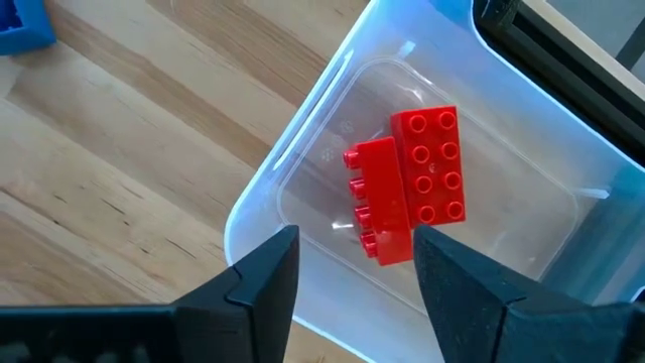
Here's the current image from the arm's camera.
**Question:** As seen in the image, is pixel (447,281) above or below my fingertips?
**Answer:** Below.

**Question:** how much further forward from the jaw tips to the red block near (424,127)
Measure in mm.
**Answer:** 74 mm.

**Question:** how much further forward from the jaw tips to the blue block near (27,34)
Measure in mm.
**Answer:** 82 mm.

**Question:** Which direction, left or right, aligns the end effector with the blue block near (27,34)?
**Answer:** Left.

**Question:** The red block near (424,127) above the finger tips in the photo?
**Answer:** Yes.

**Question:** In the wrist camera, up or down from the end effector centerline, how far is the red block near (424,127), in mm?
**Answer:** Up: 23 mm.

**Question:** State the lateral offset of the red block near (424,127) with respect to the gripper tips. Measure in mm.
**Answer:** Right: 39 mm.

